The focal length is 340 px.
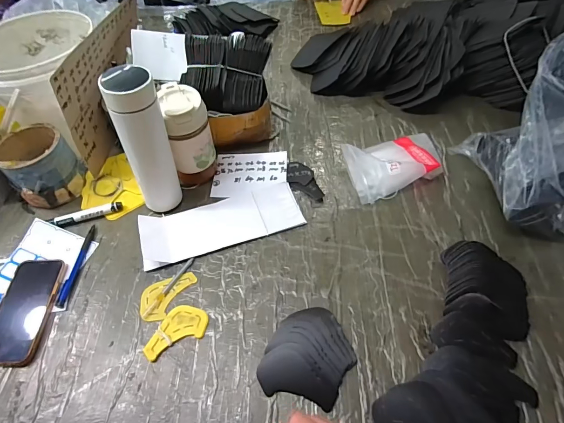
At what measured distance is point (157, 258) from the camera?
0.493m

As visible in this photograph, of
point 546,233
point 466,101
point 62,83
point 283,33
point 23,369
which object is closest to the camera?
point 23,369

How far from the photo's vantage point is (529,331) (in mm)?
443

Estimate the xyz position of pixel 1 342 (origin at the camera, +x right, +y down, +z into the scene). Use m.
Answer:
(-0.370, 0.172, 0.414)

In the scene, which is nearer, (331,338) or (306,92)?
(331,338)

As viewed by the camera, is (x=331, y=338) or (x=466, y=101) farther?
(x=466, y=101)

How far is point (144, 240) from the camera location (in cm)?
49.8

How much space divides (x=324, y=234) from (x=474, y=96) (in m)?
0.481

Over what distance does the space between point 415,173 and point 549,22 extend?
0.436 m

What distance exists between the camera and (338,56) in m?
0.768

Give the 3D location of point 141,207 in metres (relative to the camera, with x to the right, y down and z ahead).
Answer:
(-0.245, -0.007, 0.568)

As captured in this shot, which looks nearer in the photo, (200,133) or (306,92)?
(200,133)

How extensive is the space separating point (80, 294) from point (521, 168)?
25.23 inches

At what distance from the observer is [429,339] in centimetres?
43.6

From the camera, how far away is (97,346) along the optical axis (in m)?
0.422

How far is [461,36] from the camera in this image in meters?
0.722

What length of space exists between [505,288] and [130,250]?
52.5 cm

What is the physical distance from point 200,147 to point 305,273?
25.8 centimetres

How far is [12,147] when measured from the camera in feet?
1.738

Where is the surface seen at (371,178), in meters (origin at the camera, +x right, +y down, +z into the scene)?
(0.145, -0.054, 0.573)

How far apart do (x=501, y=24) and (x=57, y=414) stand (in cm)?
103.5

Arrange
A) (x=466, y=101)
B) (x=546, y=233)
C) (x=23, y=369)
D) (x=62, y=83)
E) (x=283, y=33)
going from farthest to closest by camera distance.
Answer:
1. (x=283, y=33)
2. (x=466, y=101)
3. (x=546, y=233)
4. (x=62, y=83)
5. (x=23, y=369)

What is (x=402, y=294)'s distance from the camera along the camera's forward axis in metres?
0.474
